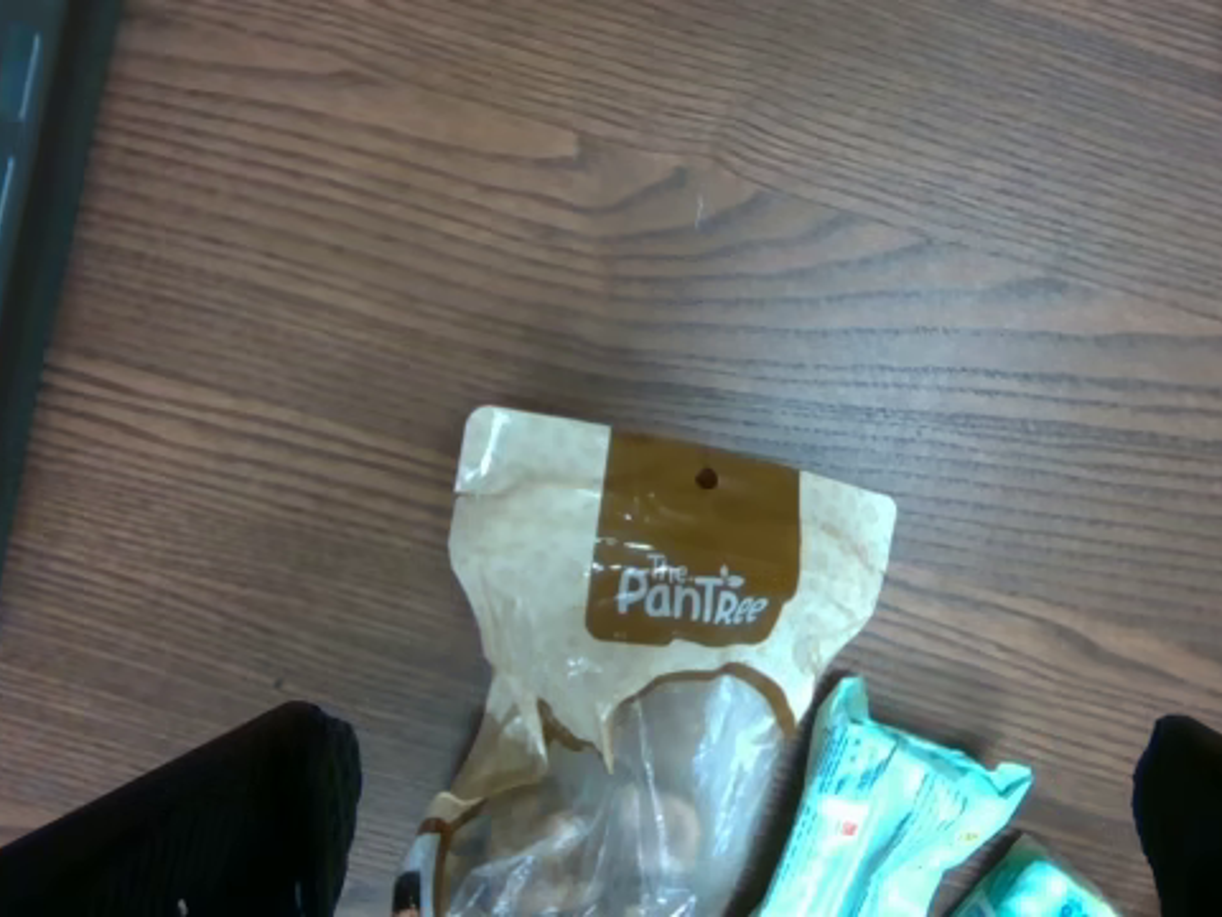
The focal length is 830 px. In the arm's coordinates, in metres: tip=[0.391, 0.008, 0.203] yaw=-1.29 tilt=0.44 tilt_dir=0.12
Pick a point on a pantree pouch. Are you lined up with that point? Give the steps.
Pantree pouch: at (670, 564)
Going straight down, the gripper lands at: (696, 561)
Gap right in the image ≈ -0.008 m
Gap up in the image ≈ -0.001 m
Image right, in the arm's axes = (cos(yaw), sin(yaw)) = (cos(-1.29), sin(-1.29)) = (0.277, -0.961)
Image up, in the arm's axes = (-sin(yaw), cos(yaw)) = (0.961, 0.277)
Move = gap right × image right + gap up × image up = -0.008 × (0.277, -0.961) + (-0.001) × (0.961, 0.277) = (-0.003, 0.007) m
New position = tip + move = (0.391, 0.008) + (-0.003, 0.007) = (0.388, 0.015) m
Distance to move = √((-0.003)² + 0.007²) = 0.008 m
Lined up (within 0.02 m)? 0.008 < 0.02, so yes
